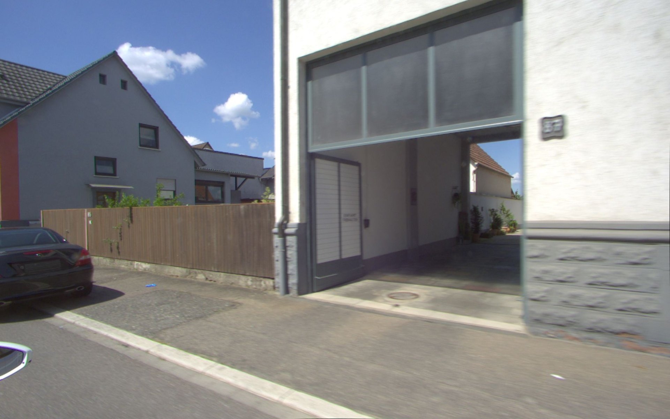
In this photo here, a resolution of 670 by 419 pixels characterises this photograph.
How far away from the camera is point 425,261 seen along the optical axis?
31.1 feet

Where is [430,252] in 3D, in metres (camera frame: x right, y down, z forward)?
(3.06, 1.15, 11.07)

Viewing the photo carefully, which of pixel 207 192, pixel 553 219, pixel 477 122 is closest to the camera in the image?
pixel 553 219

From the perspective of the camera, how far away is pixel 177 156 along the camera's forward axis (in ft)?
69.2

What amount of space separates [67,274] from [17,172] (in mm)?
13964

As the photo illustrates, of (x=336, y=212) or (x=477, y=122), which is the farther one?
(x=336, y=212)

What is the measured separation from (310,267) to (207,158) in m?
29.9

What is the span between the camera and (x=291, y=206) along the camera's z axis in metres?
6.11

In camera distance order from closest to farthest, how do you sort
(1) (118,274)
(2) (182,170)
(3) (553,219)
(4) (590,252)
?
(4) (590,252) < (3) (553,219) < (1) (118,274) < (2) (182,170)

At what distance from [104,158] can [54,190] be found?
275cm

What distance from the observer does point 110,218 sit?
9719 millimetres

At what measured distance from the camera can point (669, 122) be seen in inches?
133

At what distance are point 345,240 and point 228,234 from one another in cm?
243

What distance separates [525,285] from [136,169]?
65.0 ft

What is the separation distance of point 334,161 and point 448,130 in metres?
2.53

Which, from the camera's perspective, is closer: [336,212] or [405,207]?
[336,212]

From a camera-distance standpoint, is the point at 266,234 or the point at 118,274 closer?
the point at 266,234

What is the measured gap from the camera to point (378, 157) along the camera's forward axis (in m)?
8.62

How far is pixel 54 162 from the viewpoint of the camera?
1626cm

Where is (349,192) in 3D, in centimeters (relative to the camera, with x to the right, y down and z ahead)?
(30, -47, 723)

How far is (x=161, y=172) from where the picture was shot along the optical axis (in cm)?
2032

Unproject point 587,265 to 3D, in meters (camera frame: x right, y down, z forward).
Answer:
(2.71, 0.51, 3.68)

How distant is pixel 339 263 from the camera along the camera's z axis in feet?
22.6
